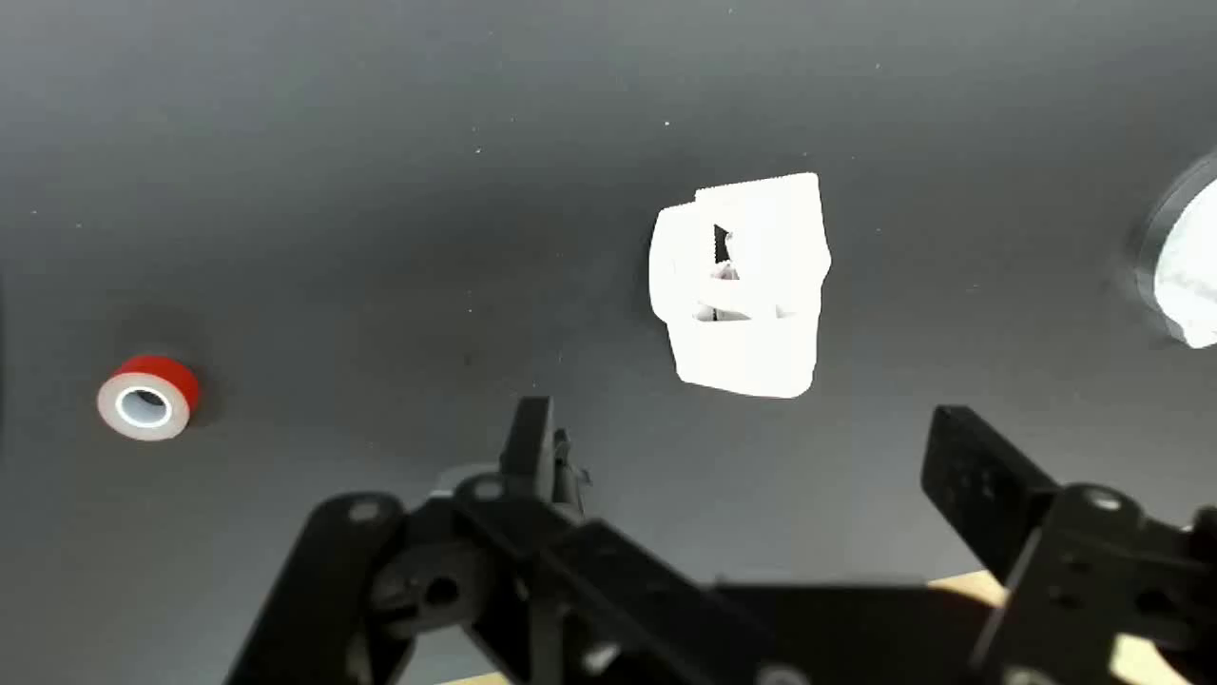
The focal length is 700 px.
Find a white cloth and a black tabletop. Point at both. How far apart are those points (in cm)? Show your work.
White cloth: pixel (780, 347), depth ≈ 45.8 cm
Black tabletop: pixel (381, 219), depth ≈ 44.7 cm
Difference across the image ≈ 27.1 cm
Depth difference = 45.8 - 44.7 = 1.1 cm
Distance = √(difference across the image² + depth difference²) = √(27.1² + 1.1²) = 27.1 cm
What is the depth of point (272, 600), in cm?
8.7
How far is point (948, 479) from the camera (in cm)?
15.3
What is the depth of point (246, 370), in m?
0.478
